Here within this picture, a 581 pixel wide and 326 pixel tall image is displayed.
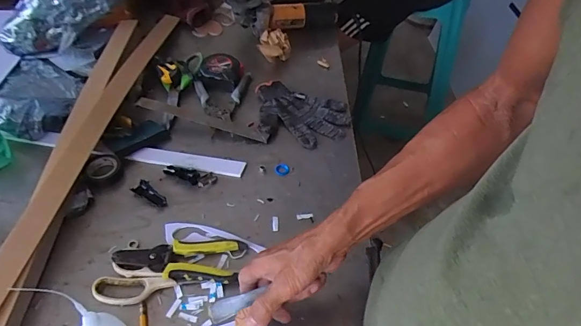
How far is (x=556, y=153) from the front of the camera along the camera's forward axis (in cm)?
22.6

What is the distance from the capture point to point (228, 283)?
50.9cm

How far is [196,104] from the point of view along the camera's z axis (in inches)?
29.80

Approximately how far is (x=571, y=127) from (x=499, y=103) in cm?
19.4

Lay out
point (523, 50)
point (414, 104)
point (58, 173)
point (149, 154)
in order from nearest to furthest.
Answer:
1. point (523, 50)
2. point (58, 173)
3. point (149, 154)
4. point (414, 104)

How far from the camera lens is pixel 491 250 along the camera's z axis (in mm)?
269

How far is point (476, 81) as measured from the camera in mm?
1874

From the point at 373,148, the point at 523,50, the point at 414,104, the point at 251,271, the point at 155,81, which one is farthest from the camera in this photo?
the point at 414,104

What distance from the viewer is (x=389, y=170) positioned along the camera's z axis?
423 millimetres

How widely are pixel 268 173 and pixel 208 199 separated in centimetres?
10.7

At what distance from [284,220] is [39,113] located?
0.454m

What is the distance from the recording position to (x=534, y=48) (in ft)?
1.027

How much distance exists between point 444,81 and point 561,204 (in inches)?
54.14

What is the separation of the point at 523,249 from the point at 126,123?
63.9 cm

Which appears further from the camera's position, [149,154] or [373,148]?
[373,148]

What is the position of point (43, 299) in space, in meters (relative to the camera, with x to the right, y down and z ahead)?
(-0.311, 0.173, 0.496)

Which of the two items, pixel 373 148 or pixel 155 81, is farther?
pixel 373 148

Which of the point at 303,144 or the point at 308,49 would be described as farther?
the point at 308,49

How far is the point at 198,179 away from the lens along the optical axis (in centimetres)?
63.3

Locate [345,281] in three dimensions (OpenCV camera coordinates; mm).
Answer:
(74, 161, 534)

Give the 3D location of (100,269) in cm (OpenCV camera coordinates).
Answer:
(-25.8, 14.5, 53.3)

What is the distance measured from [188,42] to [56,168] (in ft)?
1.542

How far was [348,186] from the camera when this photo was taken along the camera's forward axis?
641 millimetres
